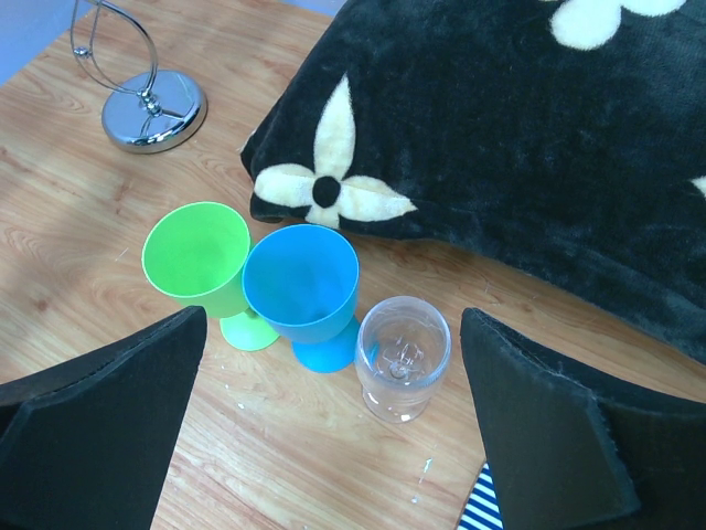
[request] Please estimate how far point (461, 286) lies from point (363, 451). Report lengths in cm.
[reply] 20.1 cm.
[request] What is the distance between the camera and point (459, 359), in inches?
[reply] 17.4 in.
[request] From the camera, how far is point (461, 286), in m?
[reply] 0.477 m.
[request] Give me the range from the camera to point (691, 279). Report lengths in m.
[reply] 0.299 m.
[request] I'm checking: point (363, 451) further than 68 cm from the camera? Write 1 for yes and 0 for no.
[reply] 0
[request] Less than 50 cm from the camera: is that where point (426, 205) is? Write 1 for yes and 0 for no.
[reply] 1
